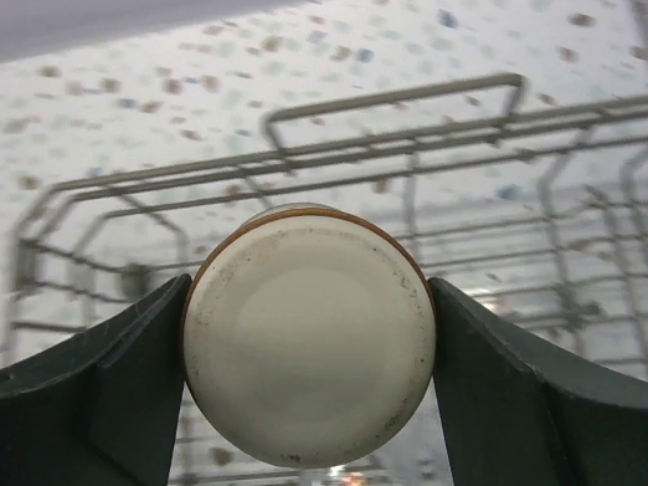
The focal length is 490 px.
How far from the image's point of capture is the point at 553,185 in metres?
0.428

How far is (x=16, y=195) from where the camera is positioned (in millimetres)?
489

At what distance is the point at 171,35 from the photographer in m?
0.509

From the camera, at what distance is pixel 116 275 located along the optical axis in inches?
18.03

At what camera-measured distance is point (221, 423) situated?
122 millimetres

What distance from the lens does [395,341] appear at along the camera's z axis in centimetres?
12.0

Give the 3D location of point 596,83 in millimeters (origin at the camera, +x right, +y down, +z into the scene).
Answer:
(249, -146, 444)

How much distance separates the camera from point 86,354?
0.282 feet

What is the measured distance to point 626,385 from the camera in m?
0.069

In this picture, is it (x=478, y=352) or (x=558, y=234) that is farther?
(x=558, y=234)

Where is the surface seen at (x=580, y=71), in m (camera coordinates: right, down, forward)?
(0.237, -0.158, 0.448)

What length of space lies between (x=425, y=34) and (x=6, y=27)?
446 millimetres

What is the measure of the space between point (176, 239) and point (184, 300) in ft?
1.123

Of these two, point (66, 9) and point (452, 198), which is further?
point (66, 9)

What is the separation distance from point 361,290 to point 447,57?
410 millimetres

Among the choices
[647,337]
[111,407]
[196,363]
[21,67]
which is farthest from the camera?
[21,67]

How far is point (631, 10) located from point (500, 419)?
0.515m

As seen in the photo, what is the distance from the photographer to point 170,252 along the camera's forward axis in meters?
0.456

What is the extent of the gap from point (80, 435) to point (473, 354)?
0.076 metres

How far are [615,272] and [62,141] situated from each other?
53.6 centimetres

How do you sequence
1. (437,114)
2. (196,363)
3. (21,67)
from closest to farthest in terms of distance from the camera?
(196,363)
(437,114)
(21,67)

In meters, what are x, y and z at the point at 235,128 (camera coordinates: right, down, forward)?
(-0.087, -0.112, 0.476)

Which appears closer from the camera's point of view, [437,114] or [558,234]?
[558,234]
